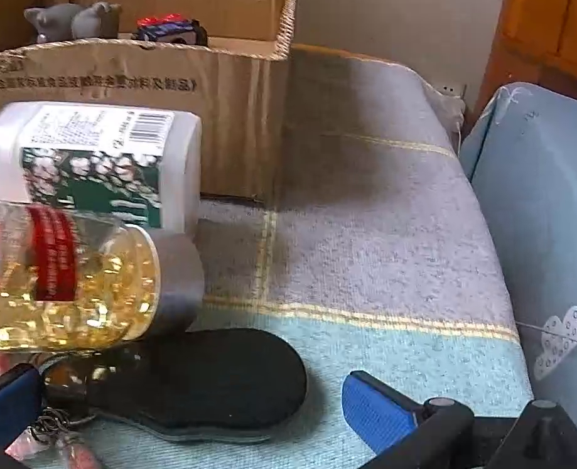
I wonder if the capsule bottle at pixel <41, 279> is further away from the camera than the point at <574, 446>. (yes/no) yes
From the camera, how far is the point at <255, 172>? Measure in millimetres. 218 mm
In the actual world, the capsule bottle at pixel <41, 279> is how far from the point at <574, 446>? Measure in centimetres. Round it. 14 cm
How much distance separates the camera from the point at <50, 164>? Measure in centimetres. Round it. 15 cm
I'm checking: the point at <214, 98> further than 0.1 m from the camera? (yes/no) yes
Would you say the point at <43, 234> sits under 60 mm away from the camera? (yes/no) no
